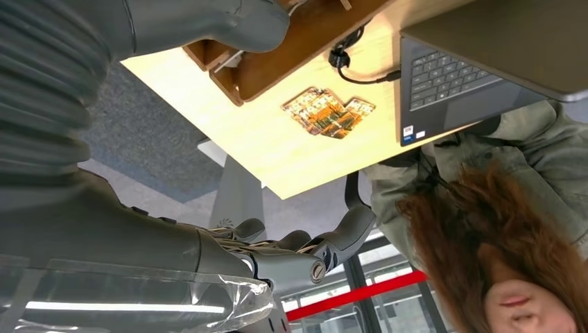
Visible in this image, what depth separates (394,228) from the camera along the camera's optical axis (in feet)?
2.801

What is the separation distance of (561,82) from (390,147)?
43.2 cm

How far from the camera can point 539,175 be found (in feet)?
2.065

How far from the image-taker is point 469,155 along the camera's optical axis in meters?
0.731

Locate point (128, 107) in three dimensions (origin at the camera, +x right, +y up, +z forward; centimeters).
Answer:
(-75.8, 29.0, 136.7)

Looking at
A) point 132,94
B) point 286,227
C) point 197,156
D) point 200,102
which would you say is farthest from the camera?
point 286,227

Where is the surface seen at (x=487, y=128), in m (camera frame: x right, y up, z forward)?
(0.440, 0.094, 0.673)

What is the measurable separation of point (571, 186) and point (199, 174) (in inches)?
68.98

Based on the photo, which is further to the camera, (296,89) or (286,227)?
(286,227)

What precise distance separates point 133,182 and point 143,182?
0.054m

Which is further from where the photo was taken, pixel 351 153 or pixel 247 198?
pixel 247 198

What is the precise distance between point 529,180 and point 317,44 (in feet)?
2.166

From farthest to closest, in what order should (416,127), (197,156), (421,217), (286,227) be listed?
(286,227) → (197,156) → (421,217) → (416,127)

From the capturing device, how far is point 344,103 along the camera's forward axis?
44.9 centimetres

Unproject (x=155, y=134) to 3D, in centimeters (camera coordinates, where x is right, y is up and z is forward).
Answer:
(-71.4, 18.3, 154.4)

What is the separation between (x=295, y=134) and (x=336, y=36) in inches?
11.94

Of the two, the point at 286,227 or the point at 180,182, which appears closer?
the point at 180,182

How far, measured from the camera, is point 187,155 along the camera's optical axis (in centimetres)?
173.6

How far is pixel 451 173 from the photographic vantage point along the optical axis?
2.442 feet

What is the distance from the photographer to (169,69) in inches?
13.46

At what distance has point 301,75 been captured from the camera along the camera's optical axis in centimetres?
39.0

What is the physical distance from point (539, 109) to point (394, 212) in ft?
1.333

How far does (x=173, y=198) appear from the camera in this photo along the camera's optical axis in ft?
6.767
